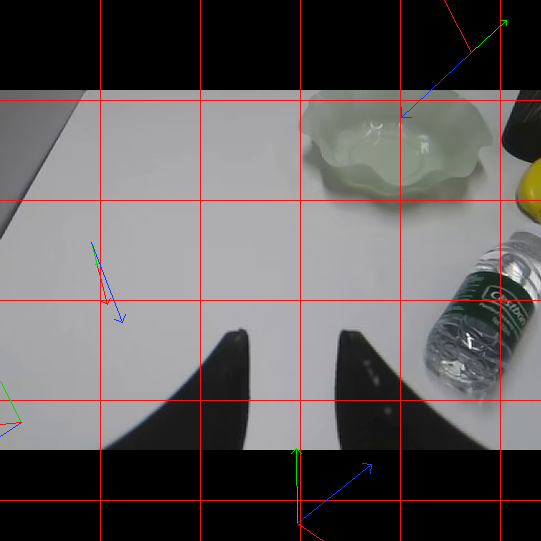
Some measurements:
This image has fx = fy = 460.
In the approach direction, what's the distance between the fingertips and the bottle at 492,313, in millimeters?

207 mm.

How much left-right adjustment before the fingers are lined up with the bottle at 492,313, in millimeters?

Right by 156 mm.

